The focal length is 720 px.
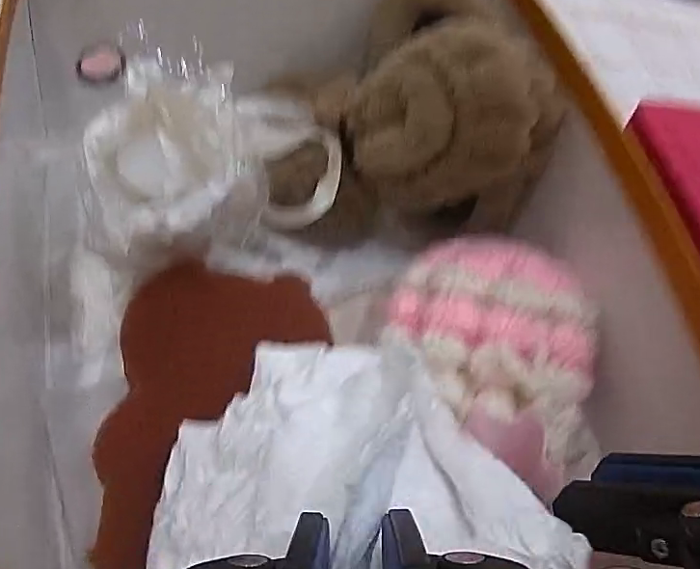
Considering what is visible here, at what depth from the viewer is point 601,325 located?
0.248 m

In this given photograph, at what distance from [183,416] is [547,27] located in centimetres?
20.3

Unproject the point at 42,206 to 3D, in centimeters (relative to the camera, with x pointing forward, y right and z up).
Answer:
(30.0, -13.7, 3.7)

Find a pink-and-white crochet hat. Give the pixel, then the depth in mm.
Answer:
(486,312), 245 mm

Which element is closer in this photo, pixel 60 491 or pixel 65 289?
pixel 60 491

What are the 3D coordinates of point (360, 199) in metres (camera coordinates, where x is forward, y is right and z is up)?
(0.293, 0.004, 0.035)

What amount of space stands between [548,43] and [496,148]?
5.4cm

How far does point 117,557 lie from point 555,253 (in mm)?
193

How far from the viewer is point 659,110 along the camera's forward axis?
0.795ft

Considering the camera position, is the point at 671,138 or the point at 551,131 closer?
the point at 671,138

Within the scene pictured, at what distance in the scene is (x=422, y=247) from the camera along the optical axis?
0.315 metres

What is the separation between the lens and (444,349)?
9.52 inches

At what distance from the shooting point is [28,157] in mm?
259

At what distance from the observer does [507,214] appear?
11.44 inches

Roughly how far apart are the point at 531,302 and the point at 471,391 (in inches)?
1.51

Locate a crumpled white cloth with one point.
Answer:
[293,457]

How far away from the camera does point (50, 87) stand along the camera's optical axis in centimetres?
29.9

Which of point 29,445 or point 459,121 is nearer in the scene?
point 29,445

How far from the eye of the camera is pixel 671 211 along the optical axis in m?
0.219
